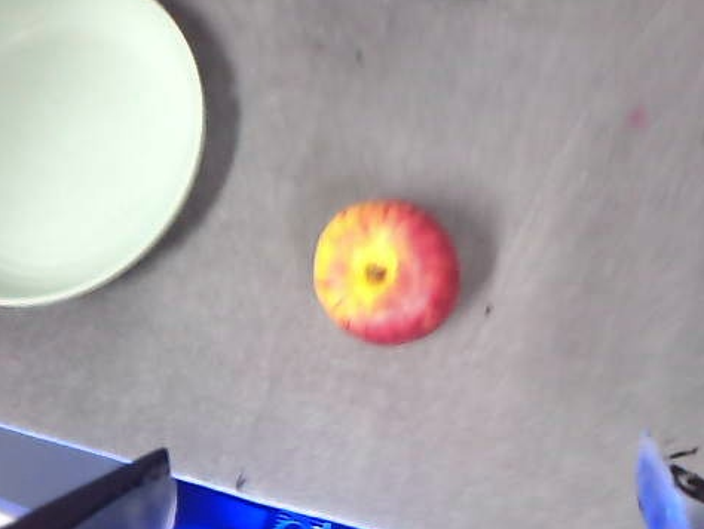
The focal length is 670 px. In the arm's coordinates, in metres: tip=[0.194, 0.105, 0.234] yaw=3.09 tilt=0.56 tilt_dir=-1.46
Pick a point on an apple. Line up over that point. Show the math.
Apple: at (385, 271)
Going straight down, the gripper lands at: (451, 464)
Offset right in the picture ≈ -0.029 m
Offset up in the picture ≈ 0.088 m
Picture right, in the arm's axes = (cos(yaw), sin(yaw)) = (cos(3.09), sin(3.09)) = (-0.999, 0.052)
Picture up, in the arm's axes = (-sin(yaw), cos(yaw)) = (-0.052, -0.999)
Move = offset right · picture right + offset up · picture up = -0.029 · (-0.999, 0.052) + 0.088 · (-0.052, -0.999) = (0.024, -0.089) m
New position = tip + move = (0.194, 0.105) + (0.024, -0.089) = (0.218, 0.016) m
Length of the move = √(0.024² + (-0.089)²) = 0.092 m
Lined up before the move (within 0.02 m)? 0.092 ≥ 0.02, so no
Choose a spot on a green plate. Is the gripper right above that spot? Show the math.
Green plate: at (57, 134)
Going straight down, the gripper lands at: (451, 464)
Offset right in the picture ≈ -0.235 m
Offset up in the picture ≈ 0.191 m
Picture right, in the arm's axes = (cos(yaw), sin(yaw)) = (cos(3.09), sin(3.09)) = (-0.999, 0.052)
Picture up, in the arm's axes = (-sin(yaw), cos(yaw)) = (-0.052, -0.999)
Move = offset right · picture right + offset up · picture up = -0.235 · (-0.999, 0.052) + 0.191 · (-0.052, -0.999) = (0.225, -0.203) m
New position = tip + move = (0.194, 0.105) + (0.225, -0.203) = (0.419, -0.098) m
Length of the move = √(0.225² + (-0.203)²) = 0.303 m
Lined up (within 0.02 m)? 0.303 ≥ 0.02, so no
